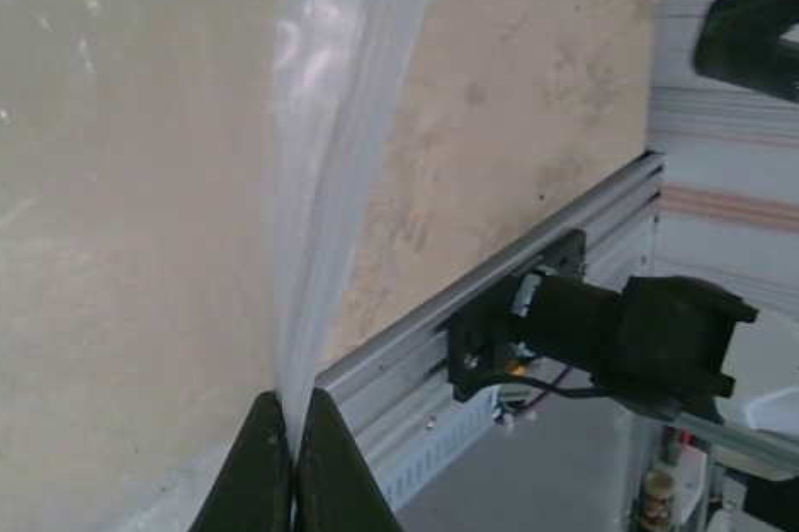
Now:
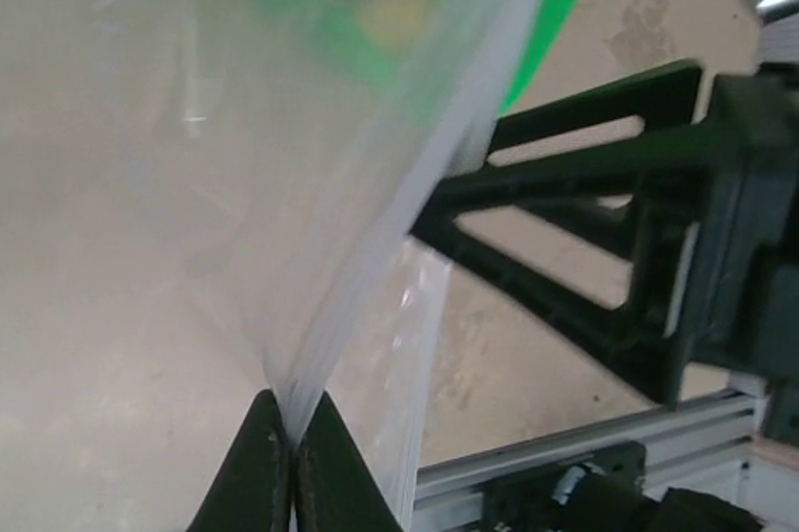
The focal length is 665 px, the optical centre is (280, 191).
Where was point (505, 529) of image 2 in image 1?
[474, 360]
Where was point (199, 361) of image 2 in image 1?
[95, 299]
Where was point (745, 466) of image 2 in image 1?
[655, 221]
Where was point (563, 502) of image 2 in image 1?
[523, 314]
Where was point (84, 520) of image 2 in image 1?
out of view
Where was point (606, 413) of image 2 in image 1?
[550, 210]
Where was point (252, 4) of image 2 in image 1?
out of view
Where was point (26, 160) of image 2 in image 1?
out of view
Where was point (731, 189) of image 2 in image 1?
moved
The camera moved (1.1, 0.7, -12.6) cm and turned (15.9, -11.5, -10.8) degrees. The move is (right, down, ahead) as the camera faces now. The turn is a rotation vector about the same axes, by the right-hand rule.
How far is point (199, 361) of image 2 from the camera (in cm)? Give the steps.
Same point in image 1: (95, 299)
Lens distortion: small
With the camera's turn undone = (95, 299) rotated by (-15.9, 11.5, 10.8) degrees = (189, 467)
Shift in y = 467 - 361 = 106 px
Pixels from centre = 467 - 191 = 276 px
Depth = (focal length · move down - pixels from centre · move ahead) / shift = (665 · 0.7 - 276 · (-12.6)) / 106 = (465.5 - (-3477.6)) / 106 = 3943.1 / 106 = 37.2 cm
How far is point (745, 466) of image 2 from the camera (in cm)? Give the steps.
Same point in image 1: (655, 221)
Lens distortion: small
With the camera's turn undone = (655, 221) rotated by (-15.9, 11.5, 10.8) degrees = (860, 537)
Shift in x = 860 - 745 = 115 px
Pixels from centre = 860 - 280 = 580 px
Depth = (focal length · move right - pixels from centre · move ahead) / shift = (665 · 1.1 - 580 · (-12.6)) / 115 = (731.5 - (-7308)) / 115 = 8039.5 / 115 = 69.9 cm
